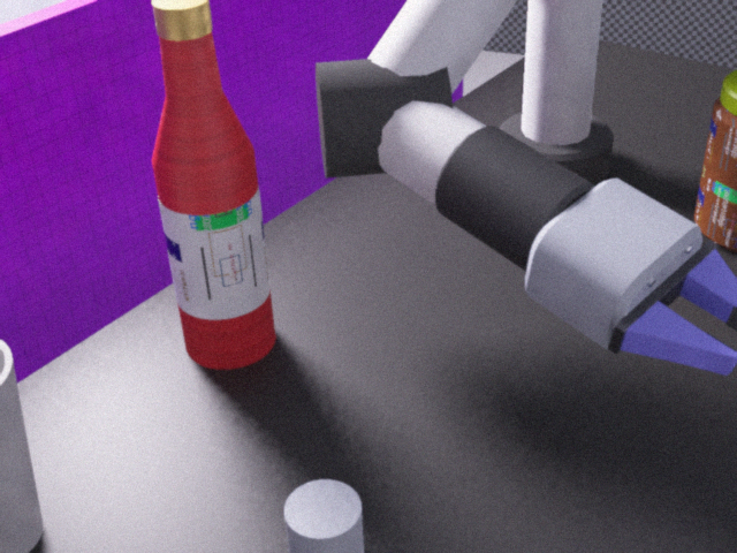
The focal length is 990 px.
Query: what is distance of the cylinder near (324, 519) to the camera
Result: 48.4 cm.
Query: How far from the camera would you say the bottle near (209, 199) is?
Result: 56.6 cm.
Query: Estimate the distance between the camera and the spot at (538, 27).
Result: 75.4 cm.
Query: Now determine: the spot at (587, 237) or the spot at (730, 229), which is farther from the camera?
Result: The spot at (730, 229).
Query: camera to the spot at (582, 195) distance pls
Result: 54.0 cm.
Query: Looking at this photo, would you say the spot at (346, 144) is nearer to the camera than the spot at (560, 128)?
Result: Yep.
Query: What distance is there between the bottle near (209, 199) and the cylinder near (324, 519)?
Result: 19.4 cm.
